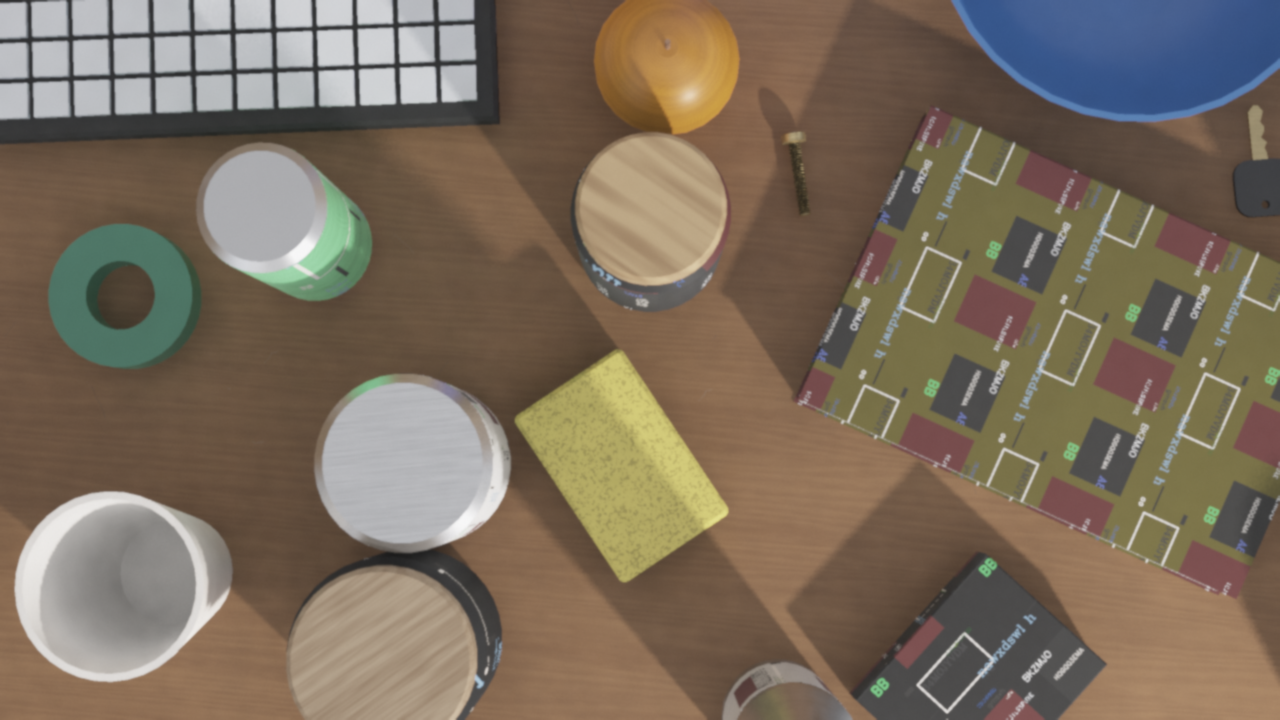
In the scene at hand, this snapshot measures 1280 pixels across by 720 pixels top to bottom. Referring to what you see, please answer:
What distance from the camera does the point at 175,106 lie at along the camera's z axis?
878mm

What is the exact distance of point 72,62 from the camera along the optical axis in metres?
0.882

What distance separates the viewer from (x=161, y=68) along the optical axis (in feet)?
2.883

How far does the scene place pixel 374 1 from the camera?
0.880 meters

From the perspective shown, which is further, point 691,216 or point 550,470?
point 550,470

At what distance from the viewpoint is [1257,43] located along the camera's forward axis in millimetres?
860

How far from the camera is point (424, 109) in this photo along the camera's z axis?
0.881m

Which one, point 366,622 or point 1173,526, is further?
point 1173,526

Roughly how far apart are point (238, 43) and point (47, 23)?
3.54 inches

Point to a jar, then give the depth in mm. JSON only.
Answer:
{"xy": [394, 641], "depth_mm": 768}

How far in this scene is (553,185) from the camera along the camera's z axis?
892mm

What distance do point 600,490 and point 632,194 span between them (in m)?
0.153

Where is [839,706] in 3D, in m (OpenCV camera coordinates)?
(0.081, 0.141, 0.767)

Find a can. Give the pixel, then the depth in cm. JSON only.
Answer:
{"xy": [283, 222], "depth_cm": 75.7}

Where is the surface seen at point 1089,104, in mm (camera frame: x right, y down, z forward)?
(202, -115, 849)

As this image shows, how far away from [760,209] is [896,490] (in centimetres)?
14.7

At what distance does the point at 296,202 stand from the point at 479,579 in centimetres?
21.0

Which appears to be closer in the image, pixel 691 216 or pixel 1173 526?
pixel 691 216

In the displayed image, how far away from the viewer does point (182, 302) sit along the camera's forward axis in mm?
870
